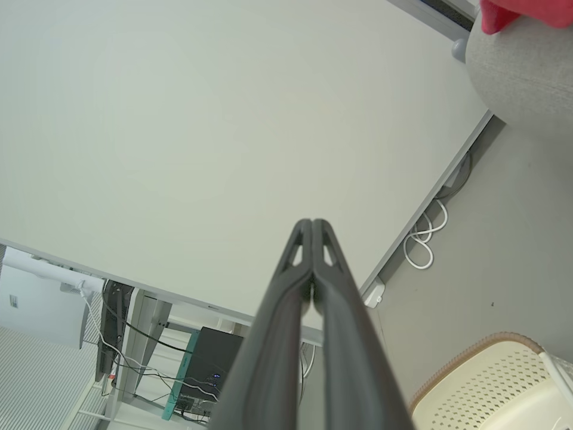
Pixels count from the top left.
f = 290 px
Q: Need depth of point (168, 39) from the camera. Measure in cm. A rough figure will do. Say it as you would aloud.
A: Sixty-one centimetres.
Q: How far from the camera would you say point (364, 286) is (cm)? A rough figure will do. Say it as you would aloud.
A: Ninety-three centimetres.
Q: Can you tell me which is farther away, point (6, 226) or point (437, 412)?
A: Point (6, 226).
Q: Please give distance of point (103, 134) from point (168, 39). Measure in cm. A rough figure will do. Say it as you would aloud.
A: Twenty-eight centimetres.
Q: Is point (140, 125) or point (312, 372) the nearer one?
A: Point (140, 125).
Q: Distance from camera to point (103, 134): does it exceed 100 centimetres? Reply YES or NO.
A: NO.
